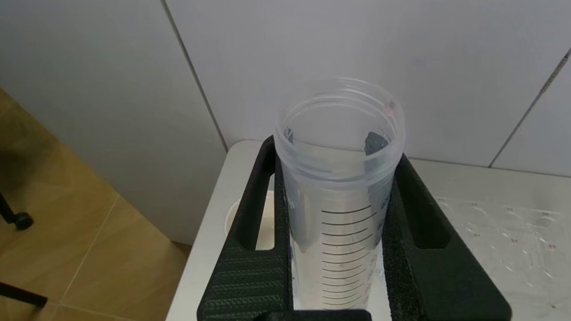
Checking: how far is point <206, 242> from my camera right now? 0.48 meters
Which has more distance from the camera: point <124, 295> or point <70, 176>? point <70, 176>
How far away from the viewer does point <42, 74> sit? 0.54 meters
From where this photo was taken, how far away is point <76, 283>? 1.30 meters
Which is further into the scene, point <286, 23> or point <132, 313>? point <132, 313>
